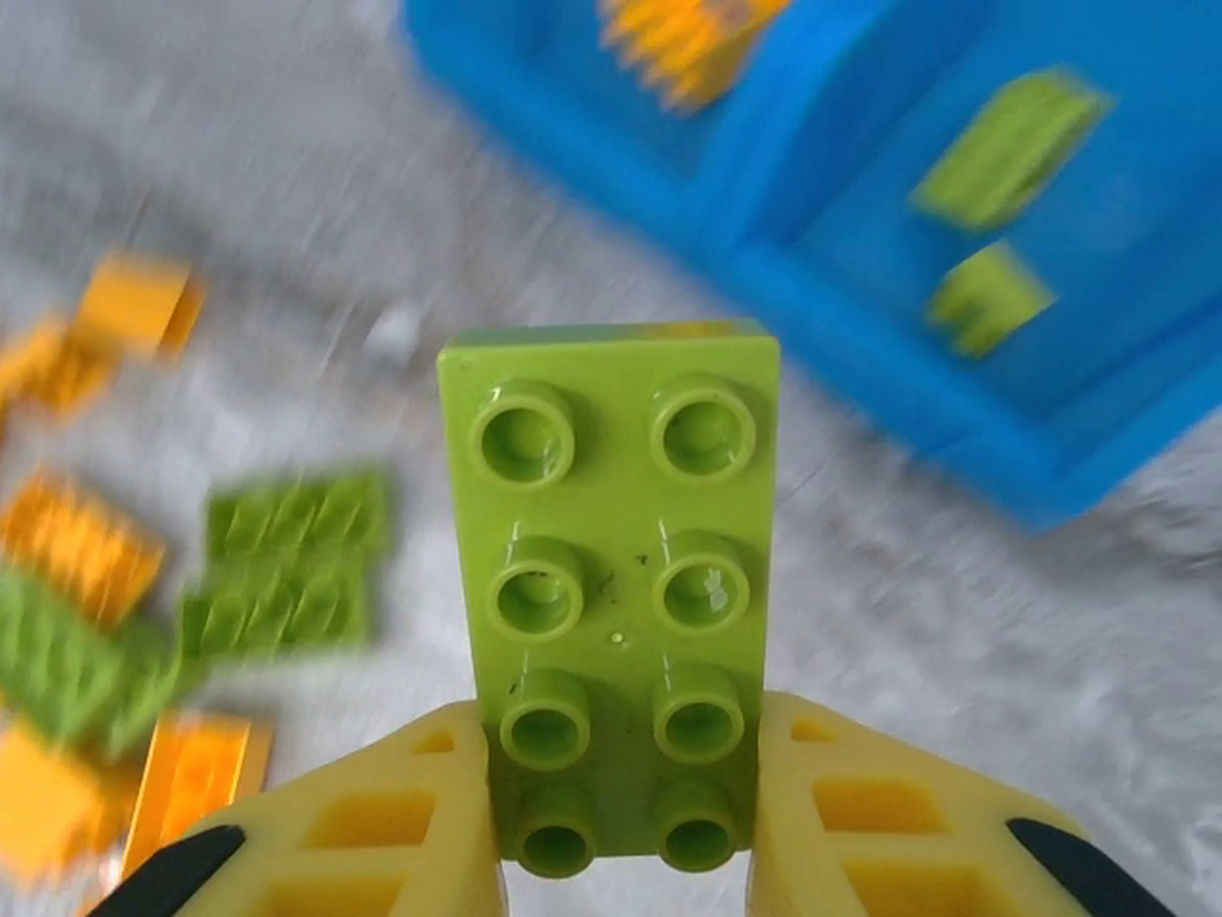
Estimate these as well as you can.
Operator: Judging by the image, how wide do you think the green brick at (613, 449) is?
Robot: 3.1 cm.
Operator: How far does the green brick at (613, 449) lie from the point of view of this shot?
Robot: 7.1 cm.
